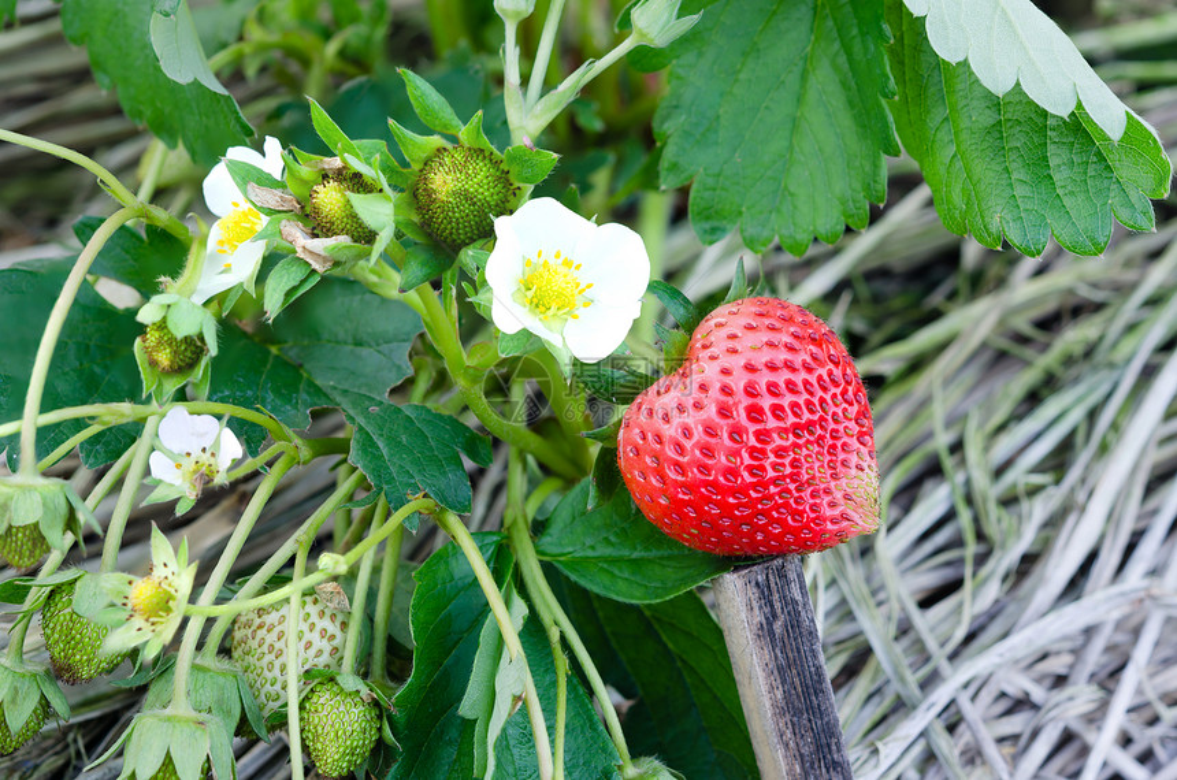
In this image, pixel 1016,657 is behind the white strawberry flower near 567,278 by roughly 2.4 in.
Between pixel 991,620 and the small green strawberry near 273,646, the one that lies farther from the camera is pixel 991,620.
The picture puts pixel 735,539 at a depth of 9.1 in.
A straight line from pixel 735,539 to the small green strawberry near 273,646 would be 3.2 in long.
